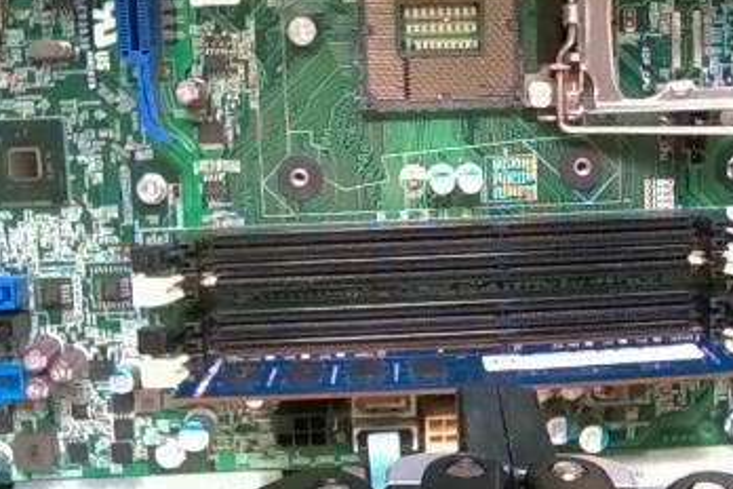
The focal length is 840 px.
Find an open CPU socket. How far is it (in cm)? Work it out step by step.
Position in the image: (439, 28)
Edge pixels: (363, 31), (517, 28)
Apparent span = sqrt((517 - 363)^2 + (31 - 28)^2) = 154 px
Physical span ≈ 4.0 cm
Depth = focal length * physical span / apparent span = 840 * 4.0 / 154 = 21.8 cm
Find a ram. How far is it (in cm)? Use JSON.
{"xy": [460, 365], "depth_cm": 20.5}
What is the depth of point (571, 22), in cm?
21.2
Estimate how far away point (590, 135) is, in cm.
22.3
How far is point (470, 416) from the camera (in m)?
0.150
